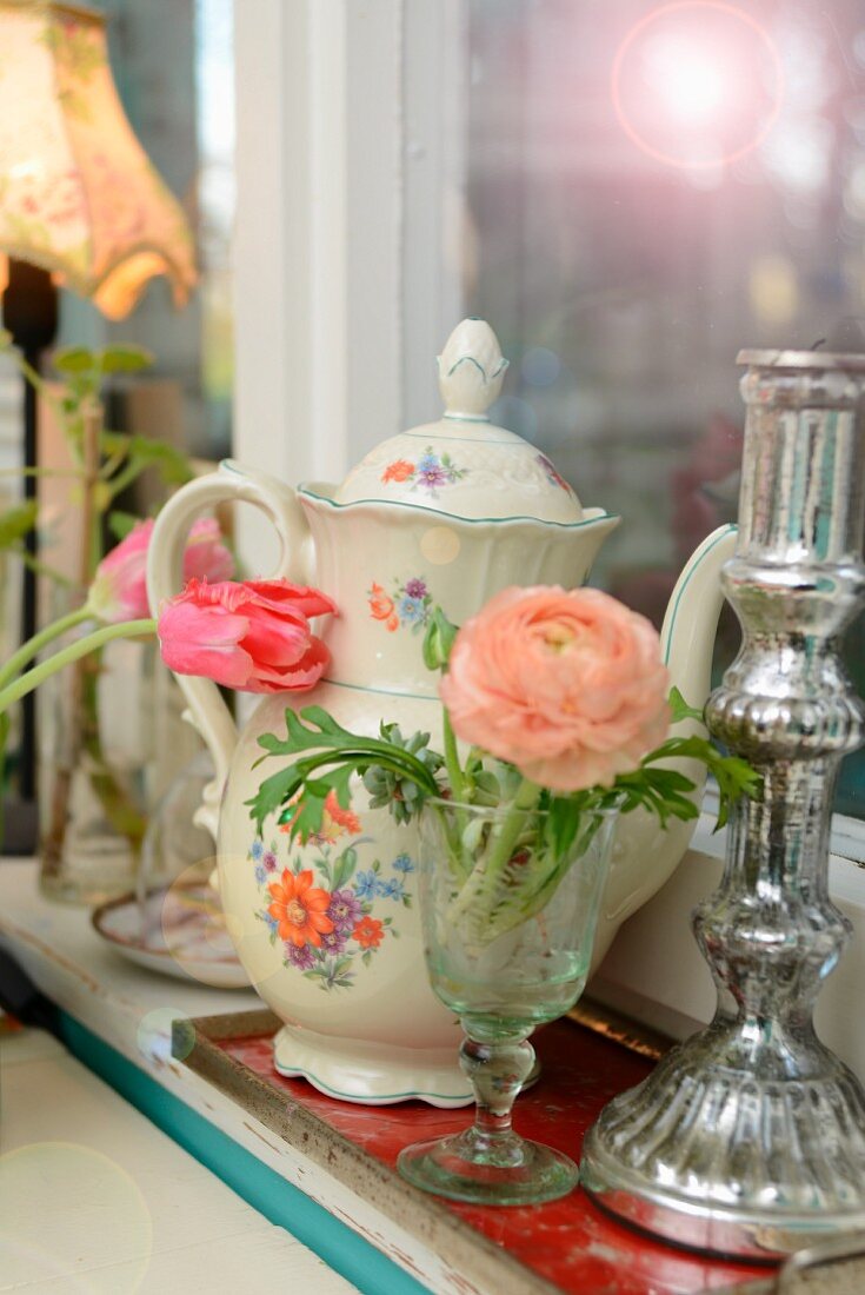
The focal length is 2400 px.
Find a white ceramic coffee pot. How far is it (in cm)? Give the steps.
Location: (383, 598)
Endpoints: (324, 1090), (479, 320)
Size in the image = sqrt((479 - 324)^2 + (1090 - 320)^2) = 785 px
Physical size ≈ 25.3 cm
Distance from the camera = focal length * physical size / size in the image = 2400 * 25.3 / 785 = 77.4 cm
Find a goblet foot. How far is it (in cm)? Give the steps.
Location: (488, 1168)
Endpoints: (397, 1162), (579, 1176)
Size in the image = sqrt((579 - 397)^2 + (1176 - 1162)^2) = 183 px
Physical size ≈ 5.6 cm
Distance from the camera = focal length * physical size / size in the image = 2400 * 5.6 / 183 = 73.4 cm
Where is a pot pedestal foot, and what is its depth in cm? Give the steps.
Location: (372, 1070)
Endpoints: (273, 1051), (470, 1088)
Size in the image = sqrt((470 - 273)^2 + (1088 - 1051)^2) = 200 px
Physical size ≈ 6.6 cm
Distance from the camera = focal length * physical size / size in the image = 2400 * 6.6 / 200 = 79.2 cm
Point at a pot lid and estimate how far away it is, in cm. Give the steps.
Location: (465, 449)
Endpoints: (385, 440), (573, 492)
Size in the image = sqrt((573 - 385)^2 + (492 - 440)^2) = 195 px
Physical size ≈ 6.3 cm
Distance from the camera = focal length * physical size / size in the image = 2400 * 6.3 / 195 = 77.5 cm
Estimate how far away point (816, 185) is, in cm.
80.9
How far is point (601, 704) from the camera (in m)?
0.628
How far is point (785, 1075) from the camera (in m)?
0.699
